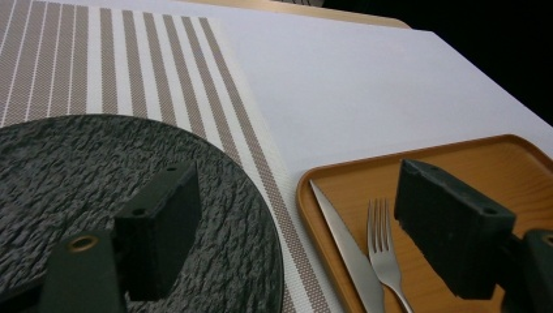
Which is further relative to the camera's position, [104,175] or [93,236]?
[104,175]

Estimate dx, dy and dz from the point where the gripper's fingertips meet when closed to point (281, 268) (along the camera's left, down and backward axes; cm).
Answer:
(0.7, 5.8, -5.4)

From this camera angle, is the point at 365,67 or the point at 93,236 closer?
the point at 93,236

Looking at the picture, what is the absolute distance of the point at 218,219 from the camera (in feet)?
0.587

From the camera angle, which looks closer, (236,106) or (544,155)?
(236,106)

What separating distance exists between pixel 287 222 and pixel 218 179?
0.203ft

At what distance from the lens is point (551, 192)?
339mm

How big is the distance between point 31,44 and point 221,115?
0.183 meters

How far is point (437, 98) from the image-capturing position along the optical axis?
0.431m

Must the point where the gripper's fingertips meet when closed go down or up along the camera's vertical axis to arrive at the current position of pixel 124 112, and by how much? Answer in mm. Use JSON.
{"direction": "up", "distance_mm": 45}

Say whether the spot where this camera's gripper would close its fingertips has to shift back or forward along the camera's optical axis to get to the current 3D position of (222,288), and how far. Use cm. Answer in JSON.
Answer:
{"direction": "forward", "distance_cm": 4.0}

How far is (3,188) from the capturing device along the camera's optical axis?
0.510 feet

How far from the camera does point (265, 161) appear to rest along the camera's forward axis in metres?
0.248

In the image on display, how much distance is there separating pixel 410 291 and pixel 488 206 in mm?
167

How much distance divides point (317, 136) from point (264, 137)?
59 millimetres

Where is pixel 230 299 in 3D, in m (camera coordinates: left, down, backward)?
(0.025, 0.077, -0.152)

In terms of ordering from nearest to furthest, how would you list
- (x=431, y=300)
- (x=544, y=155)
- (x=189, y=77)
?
(x=431, y=300) < (x=189, y=77) < (x=544, y=155)

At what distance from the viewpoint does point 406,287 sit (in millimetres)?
205

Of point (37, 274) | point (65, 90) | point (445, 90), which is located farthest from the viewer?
point (445, 90)

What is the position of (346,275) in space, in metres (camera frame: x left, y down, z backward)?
(-0.048, 0.083, -0.196)

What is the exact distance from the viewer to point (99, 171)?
18.2 centimetres

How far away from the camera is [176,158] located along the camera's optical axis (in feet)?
0.667

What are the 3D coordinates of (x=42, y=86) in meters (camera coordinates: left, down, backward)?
(0.192, -0.058, -0.231)

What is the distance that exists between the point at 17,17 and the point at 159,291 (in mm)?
350

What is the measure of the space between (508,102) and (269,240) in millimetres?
555

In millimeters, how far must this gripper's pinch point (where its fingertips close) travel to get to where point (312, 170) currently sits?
126

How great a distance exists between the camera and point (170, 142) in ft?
0.677
